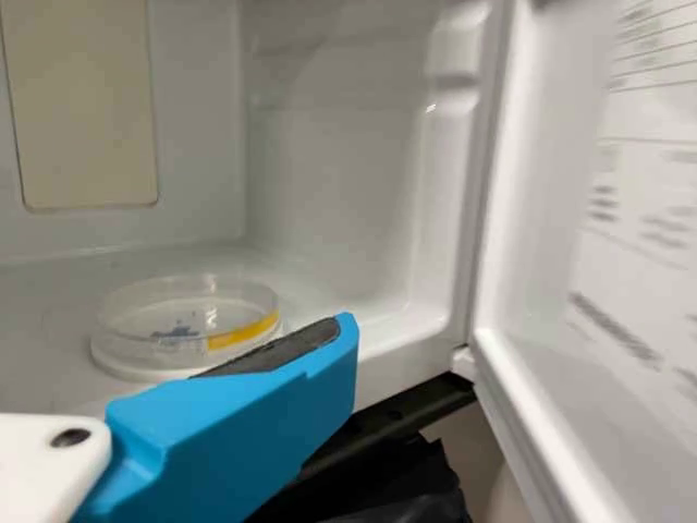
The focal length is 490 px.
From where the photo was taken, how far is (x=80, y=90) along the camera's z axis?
0.393 metres

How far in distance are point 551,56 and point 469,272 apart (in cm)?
12.2

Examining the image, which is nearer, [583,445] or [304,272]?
[583,445]

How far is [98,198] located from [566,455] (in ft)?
1.316

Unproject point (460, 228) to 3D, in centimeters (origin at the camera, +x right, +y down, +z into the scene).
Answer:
(6.5, -1.9, 28.7)

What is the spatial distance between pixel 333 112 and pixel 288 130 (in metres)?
0.066

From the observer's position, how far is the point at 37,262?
1.328 ft

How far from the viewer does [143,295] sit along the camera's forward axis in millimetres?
291

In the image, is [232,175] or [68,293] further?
[232,175]

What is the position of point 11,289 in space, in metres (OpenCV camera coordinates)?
(-0.232, 0.020, 0.339)

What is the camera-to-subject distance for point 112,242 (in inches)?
17.28

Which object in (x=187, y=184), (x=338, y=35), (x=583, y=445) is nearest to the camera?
(x=583, y=445)

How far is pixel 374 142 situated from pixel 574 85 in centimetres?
15.4

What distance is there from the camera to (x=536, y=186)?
0.235m

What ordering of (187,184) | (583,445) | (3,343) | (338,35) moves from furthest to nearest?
(187,184), (338,35), (3,343), (583,445)

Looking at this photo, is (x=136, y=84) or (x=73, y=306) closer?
(x=73, y=306)

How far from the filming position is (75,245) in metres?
0.423

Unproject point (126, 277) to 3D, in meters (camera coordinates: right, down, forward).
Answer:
(-0.169, 0.013, 0.376)

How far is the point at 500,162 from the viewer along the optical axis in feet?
0.832

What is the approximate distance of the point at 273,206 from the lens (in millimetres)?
457

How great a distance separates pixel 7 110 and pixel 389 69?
0.288 metres

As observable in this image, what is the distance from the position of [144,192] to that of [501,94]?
12.79 inches

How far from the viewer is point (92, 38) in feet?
1.272
